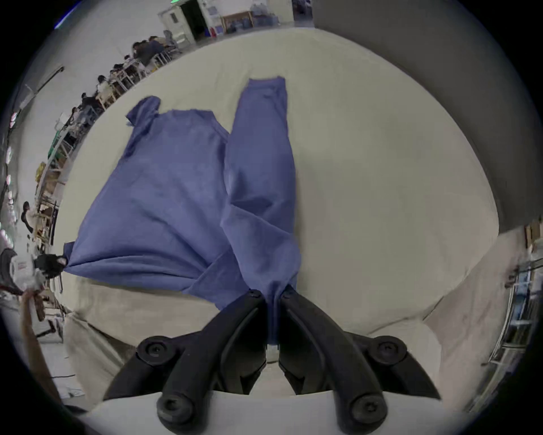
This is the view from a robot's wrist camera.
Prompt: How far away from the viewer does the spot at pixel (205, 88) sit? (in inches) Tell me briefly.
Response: Depth: 12.0 inches.

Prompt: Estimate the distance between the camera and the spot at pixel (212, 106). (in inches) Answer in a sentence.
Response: The camera is 10.9 inches from the spot at pixel (212, 106).

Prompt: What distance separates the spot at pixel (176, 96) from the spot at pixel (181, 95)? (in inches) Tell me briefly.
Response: Roughly 0.6 inches.

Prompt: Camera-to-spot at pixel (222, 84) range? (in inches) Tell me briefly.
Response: Depth: 11.8 inches.

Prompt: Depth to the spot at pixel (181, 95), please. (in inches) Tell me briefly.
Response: Estimated at 12.6 inches.

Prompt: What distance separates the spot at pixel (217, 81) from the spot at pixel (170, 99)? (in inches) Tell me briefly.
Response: Close to 6.0 inches.

